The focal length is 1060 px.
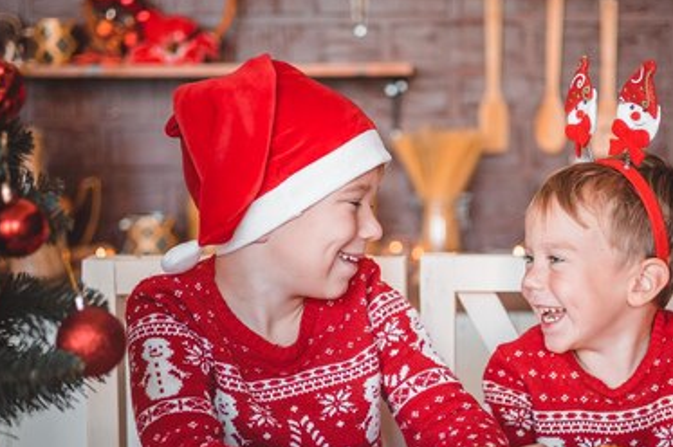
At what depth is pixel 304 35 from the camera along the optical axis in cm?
259

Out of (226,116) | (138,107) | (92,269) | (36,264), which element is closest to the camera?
(226,116)

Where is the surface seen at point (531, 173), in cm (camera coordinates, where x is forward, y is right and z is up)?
(259, 48, 12)

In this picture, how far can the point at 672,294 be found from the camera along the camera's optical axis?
4.39 feet

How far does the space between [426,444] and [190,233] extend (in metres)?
1.56

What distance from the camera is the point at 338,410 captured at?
4.10 ft

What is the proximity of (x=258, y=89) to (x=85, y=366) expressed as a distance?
0.44 meters

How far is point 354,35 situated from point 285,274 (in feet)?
4.87

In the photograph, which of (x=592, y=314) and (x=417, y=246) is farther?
(x=417, y=246)

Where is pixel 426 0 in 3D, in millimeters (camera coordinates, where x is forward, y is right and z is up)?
(2580, 219, 539)

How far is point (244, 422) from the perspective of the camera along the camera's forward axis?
1206 mm

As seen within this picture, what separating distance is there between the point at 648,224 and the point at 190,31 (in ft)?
4.91

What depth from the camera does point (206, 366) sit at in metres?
1.17

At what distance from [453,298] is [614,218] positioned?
0.24 m

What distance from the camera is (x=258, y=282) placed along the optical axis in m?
1.22

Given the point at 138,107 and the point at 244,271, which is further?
the point at 138,107

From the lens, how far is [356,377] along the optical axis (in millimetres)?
1258

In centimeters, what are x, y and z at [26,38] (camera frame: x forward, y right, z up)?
(262, -74, 44)

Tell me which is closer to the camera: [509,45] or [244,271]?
[244,271]

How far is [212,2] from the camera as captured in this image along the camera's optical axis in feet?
8.54

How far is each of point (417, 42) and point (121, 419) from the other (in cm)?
151

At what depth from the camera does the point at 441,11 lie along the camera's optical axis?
258 centimetres

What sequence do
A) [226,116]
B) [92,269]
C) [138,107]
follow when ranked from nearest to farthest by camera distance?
[226,116] < [92,269] < [138,107]
